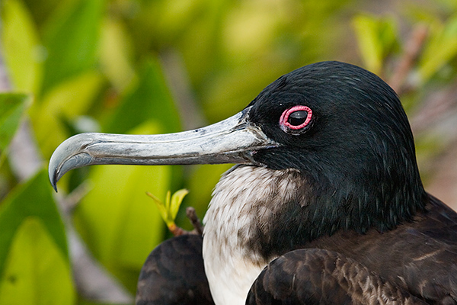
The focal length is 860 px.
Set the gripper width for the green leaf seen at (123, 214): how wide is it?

Somewhere near 43 millimeters.

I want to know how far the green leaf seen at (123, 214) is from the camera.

Roughly 436 millimeters from the viewpoint.

